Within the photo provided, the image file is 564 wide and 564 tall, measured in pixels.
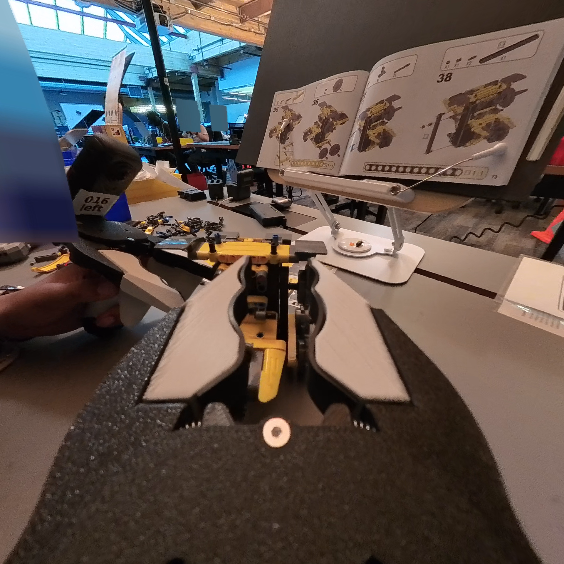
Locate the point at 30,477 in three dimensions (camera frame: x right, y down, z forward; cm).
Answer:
(-17.6, 13.7, 16.5)

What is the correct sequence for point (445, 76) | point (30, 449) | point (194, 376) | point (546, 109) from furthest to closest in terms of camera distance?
point (445, 76)
point (546, 109)
point (30, 449)
point (194, 376)

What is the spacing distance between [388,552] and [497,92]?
334mm

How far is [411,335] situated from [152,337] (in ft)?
0.906

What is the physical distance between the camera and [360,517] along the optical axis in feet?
0.134

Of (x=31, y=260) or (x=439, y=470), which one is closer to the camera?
(x=439, y=470)

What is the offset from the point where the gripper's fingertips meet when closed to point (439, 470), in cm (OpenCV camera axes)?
(3.3, 5.4, -10.3)

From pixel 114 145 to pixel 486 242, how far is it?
114.32 inches

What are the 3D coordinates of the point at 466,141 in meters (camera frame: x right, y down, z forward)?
(0.183, -0.139, 0.234)

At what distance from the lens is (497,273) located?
1.247 ft

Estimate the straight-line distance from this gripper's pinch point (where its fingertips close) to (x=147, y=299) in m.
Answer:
0.122

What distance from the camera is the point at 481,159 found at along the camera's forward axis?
228 millimetres

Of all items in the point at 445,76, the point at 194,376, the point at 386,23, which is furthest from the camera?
the point at 386,23

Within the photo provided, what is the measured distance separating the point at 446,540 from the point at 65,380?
1.015ft

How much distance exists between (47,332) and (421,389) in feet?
1.092

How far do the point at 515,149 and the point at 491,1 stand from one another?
0.139 meters

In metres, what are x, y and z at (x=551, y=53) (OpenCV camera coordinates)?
(0.222, -0.188, 0.195)

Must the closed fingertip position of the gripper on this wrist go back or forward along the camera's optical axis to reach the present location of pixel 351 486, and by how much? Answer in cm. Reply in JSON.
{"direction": "back", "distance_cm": 10.8}

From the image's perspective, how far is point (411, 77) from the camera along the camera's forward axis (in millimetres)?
257

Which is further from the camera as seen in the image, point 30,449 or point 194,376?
point 30,449

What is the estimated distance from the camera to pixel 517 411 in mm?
198

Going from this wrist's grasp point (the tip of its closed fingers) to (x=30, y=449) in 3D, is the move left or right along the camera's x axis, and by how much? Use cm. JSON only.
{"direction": "left", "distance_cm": 19.1}

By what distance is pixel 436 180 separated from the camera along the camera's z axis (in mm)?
253

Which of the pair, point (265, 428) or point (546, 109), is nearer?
point (265, 428)

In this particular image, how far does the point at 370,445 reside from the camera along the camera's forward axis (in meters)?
0.050

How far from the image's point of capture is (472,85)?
0.227 meters

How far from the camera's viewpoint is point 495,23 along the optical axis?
0.215 meters
